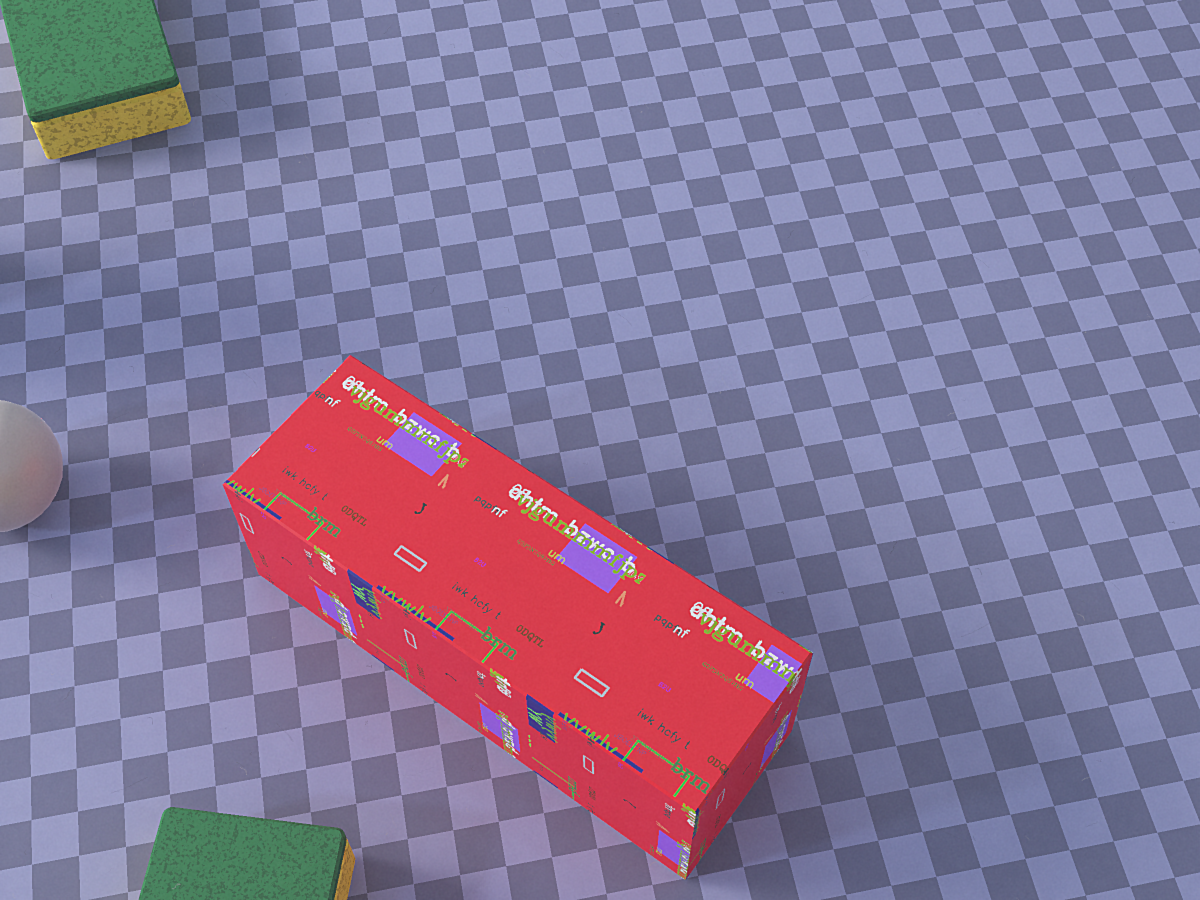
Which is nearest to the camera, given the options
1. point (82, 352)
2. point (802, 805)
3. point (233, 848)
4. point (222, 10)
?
point (233, 848)

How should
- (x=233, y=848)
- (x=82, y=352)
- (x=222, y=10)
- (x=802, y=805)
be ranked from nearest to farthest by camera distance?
1. (x=233, y=848)
2. (x=802, y=805)
3. (x=82, y=352)
4. (x=222, y=10)

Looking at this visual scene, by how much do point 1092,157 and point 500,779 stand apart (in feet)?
1.226

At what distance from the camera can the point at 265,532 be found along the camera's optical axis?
541 mm

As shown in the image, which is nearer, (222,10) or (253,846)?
(253,846)

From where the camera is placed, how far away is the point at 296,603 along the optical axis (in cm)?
58.2

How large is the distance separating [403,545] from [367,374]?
0.069 metres

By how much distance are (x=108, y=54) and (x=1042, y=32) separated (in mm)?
416

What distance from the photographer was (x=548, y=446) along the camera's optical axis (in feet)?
2.024

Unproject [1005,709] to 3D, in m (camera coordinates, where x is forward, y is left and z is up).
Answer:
(0.561, -0.142, -0.091)

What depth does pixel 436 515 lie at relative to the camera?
52.4cm

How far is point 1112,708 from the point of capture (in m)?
0.561

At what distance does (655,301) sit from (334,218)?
14.2 cm

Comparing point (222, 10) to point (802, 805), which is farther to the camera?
point (222, 10)

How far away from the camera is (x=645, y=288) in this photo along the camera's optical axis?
65.6 centimetres

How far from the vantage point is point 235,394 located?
62.9cm

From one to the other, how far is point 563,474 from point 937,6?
303mm

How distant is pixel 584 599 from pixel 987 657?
0.159m

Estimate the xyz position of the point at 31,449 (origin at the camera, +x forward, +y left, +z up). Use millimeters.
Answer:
(570, 203, 0)

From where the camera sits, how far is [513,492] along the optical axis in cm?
52.8

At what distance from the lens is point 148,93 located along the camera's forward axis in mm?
678

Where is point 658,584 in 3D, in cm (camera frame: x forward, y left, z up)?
(51.1, -1.9, -4.3)

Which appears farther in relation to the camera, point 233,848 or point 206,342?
point 206,342
